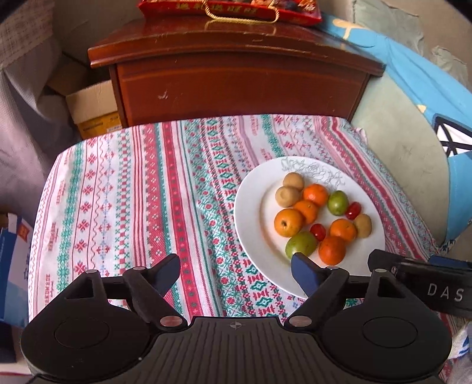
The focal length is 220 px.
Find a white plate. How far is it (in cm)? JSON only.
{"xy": [256, 208], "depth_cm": 25.9}
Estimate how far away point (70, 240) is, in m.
0.212
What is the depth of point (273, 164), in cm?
29.9
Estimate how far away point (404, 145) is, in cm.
31.0
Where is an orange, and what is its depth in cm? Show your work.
Position in the image: (289, 220)
Endpoints: (277, 233), (299, 211)
Apparent size = sqrt((299 - 277)^2 + (233 - 211)^2) = 31 px
Actual size: about 3.3 cm
Depth = focal length * actual size / apparent size = 220 * 3.3 / 31 = 23.4 cm
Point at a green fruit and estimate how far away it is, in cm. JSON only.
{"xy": [303, 242], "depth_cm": 21.8}
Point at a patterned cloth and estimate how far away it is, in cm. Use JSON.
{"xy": [128, 198], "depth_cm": 25.9}
